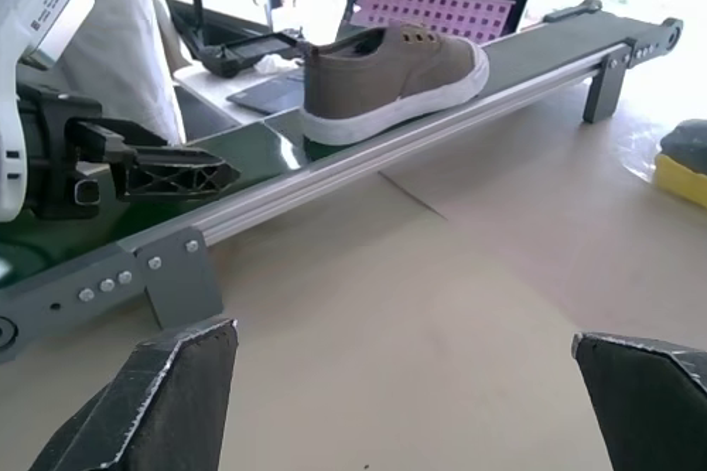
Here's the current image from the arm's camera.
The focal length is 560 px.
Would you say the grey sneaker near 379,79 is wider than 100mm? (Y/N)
N

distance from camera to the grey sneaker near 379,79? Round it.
0.37m

